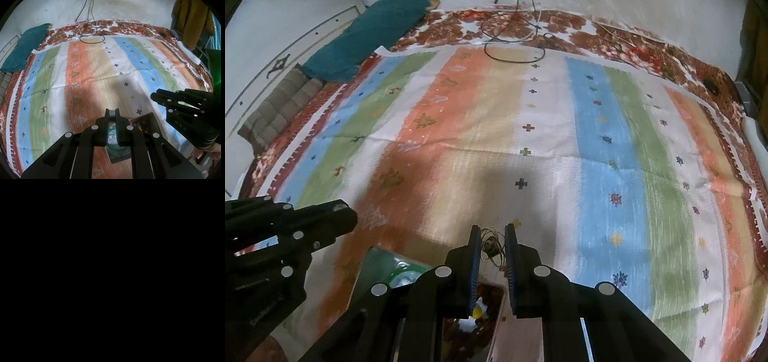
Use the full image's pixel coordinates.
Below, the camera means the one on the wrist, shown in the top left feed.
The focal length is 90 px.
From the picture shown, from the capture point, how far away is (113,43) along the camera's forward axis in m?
0.492

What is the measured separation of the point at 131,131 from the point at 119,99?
0.708ft

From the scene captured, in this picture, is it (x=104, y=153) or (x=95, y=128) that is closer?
(x=95, y=128)

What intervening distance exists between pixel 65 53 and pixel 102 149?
0.501 meters

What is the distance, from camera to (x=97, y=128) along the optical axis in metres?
0.077

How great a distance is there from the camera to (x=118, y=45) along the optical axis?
0.487 m

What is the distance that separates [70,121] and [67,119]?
0.039 feet

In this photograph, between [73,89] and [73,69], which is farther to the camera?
[73,69]

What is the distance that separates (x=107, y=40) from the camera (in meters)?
0.512

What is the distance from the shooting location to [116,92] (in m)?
0.301

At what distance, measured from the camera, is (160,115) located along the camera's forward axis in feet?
0.843

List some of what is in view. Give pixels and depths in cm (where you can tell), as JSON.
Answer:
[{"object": "grey metal ring", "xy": [112, 115]}, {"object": "striped cloth", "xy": [96, 71], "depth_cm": 34.6}, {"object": "jewelry box", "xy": [149, 119], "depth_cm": 19.9}, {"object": "teal pillow", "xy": [25, 47]}]

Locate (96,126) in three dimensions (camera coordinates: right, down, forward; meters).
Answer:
(-0.015, 0.036, 0.079)

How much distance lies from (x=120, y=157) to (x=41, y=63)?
58.6 cm

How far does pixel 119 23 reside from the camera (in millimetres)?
678

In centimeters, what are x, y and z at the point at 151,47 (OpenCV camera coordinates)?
(30.3, -34.2, 55.0)

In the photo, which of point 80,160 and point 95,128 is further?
point 95,128

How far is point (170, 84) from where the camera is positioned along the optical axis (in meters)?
0.352
